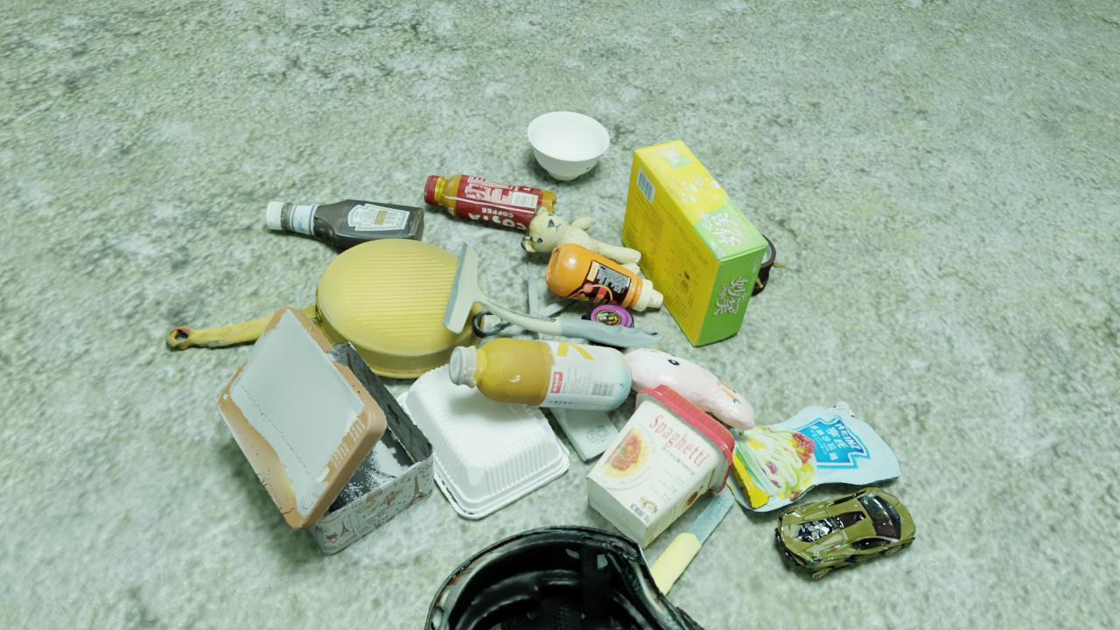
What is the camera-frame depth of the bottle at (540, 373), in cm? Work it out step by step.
Edge pixels: (448, 364), (631, 381)
Physical span across the view ≈ 18.6 cm
Span in the image = √((631 − 448)² + (381 − 364)²) = 184 px
Focal length ≈ 800 px
Depth = focal length × physical span ÷ span in the image = 800 × 18.6 ÷ 184 = 80.9 cm
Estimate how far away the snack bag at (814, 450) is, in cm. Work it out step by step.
Edge pixels: (729, 485), (887, 444)
Physical span across the view ≈ 17.8 cm
Span in the image = √((887 − 729)² + (485 − 444)²) = 163 px
Depth = focal length × physical span ÷ span in the image = 800 × 17.8 ÷ 163 = 87.4 cm
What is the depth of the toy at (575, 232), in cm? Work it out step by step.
Edge pixels: (522, 237), (640, 260)
Physical span across the view ≈ 15.5 cm
Span in the image = √((640 − 522)² + (260 − 237)²) = 120 px
Depth = focal length × physical span ÷ span in the image = 800 × 15.5 ÷ 120 = 103.3 cm
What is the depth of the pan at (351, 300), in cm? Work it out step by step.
Edge pixels: (166, 336), (475, 338)
Physical span across the view ≈ 35.7 cm
Span in the image = √((475 − 166)² + (338 − 336)²) = 309 px
Depth = focal length × physical span ÷ span in the image = 800 × 35.7 ÷ 309 = 92.4 cm
